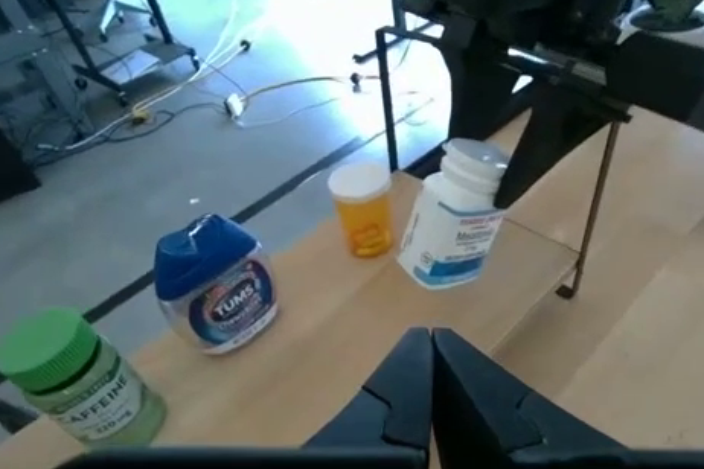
Query: Ranked by vertical place in the image, with rank 1 nearest the top edge, which of the green bottle at 64,373 or the white bottle at 453,223 has the lower-numbered rank?
Options: the green bottle | the white bottle
Result: the white bottle
Query: A scan reads the image's pixels row by row starting from the bottom. Which does it reach first, the green bottle at 64,373 or the blue-capped bottle at 215,283?
Options: the green bottle | the blue-capped bottle
Result: the green bottle
Query: If one person said the blue-capped bottle at 215,283 is left of the white bottle at 453,223 and another said the white bottle at 453,223 is left of the blue-capped bottle at 215,283, which claim would be right, the second claim or the first claim?
Options: the second claim | the first claim
Result: the first claim
Query: In the picture, if the green bottle at 64,373 slid a little to the right, would the sideways gap between the green bottle at 64,373 and the white cap at 360,180 widen?
Options: yes | no
Result: no
Query: Pushing the green bottle at 64,373 from its left side in the image, would it travel toward the middle or the edge of the photo?
Options: the edge | the middle
Result: the middle
Query: Does nudging the blue-capped bottle at 215,283 toward the right edge of the picture mean closing in on the white cap at 360,180 sideways?
Options: no | yes
Result: yes
